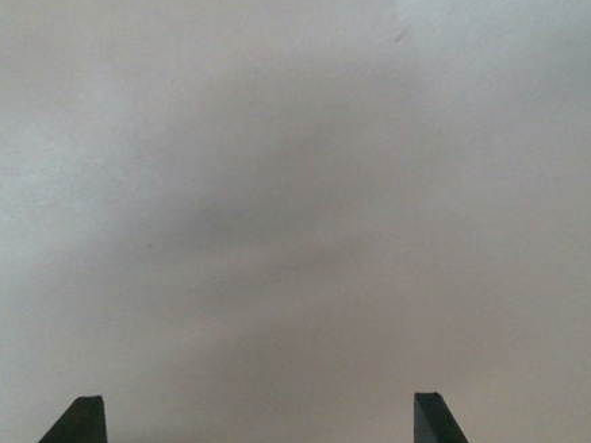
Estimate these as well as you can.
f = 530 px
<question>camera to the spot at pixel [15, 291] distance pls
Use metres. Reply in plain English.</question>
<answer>In this image, the depth of the spot at pixel [15, 291] is roughly 0.465 metres.</answer>
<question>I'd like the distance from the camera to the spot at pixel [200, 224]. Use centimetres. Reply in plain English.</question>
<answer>The spot at pixel [200, 224] sits 41.8 centimetres from the camera.</answer>
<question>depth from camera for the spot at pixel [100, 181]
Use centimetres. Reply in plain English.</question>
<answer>The distance from the camera to the spot at pixel [100, 181] is 41.7 centimetres.</answer>
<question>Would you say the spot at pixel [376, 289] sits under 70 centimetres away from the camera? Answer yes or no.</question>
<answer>yes</answer>
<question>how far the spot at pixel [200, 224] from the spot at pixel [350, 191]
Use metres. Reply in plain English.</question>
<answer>As the crow flies, the spot at pixel [200, 224] to the spot at pixel [350, 191] is 0.122 metres.</answer>
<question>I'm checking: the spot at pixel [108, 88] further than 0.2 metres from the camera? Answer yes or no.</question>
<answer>yes</answer>
